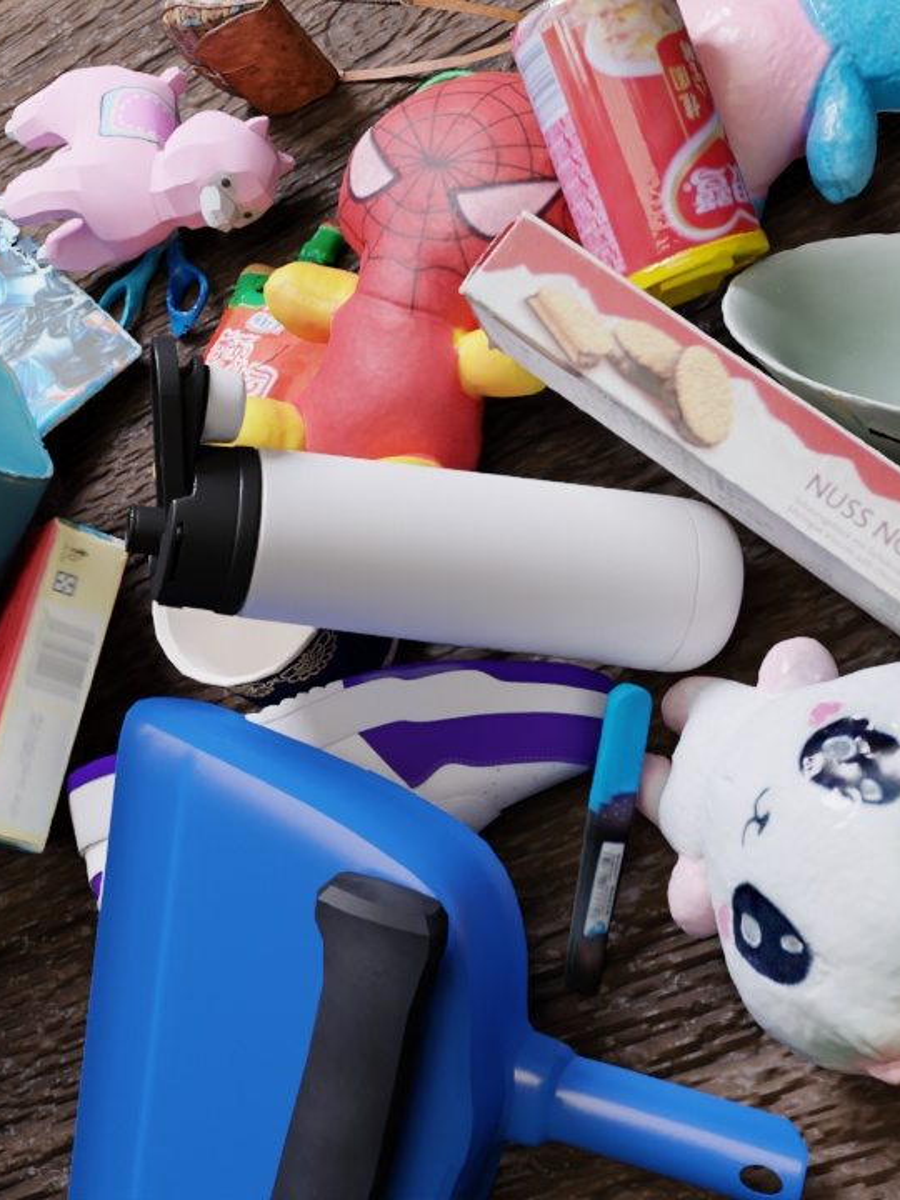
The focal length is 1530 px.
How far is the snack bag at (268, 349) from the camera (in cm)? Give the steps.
Edges: (321, 224), (266, 447)
Actual span across the view ≈ 11.4 cm
Span in the image = √((321 − 266)² + (447 − 224)²) = 230 px
Distance = focal length × actual span / span in the image = 1530 × 11.4 / 230 = 75.8 cm
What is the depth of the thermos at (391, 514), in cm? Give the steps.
Edges: (153, 459), (730, 638)
Actual span across the view ≈ 22.8 cm
Span in the image = √((730 − 153)² + (638 − 459)²) = 604 px
Distance = focal length × actual span / span in the image = 1530 × 22.8 / 604 = 57.8 cm
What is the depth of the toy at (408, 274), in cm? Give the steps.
Edges: (468, 73), (468, 471)
Actual span across the view ≈ 17.7 cm
Span in the image = 471 − 73 = 398 px
Distance = focal length × actual span / span in the image = 1530 × 17.7 / 398 = 68.0 cm
